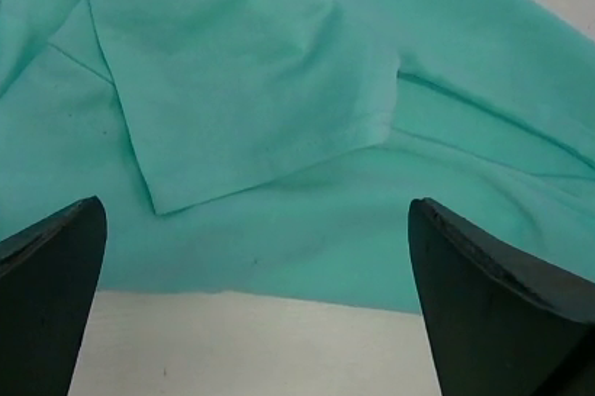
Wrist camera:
The gripper's remaining advance to be level with the turquoise fabric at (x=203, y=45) is 13.5 centimeters.
To center on the turquoise fabric, the arm must translate left.
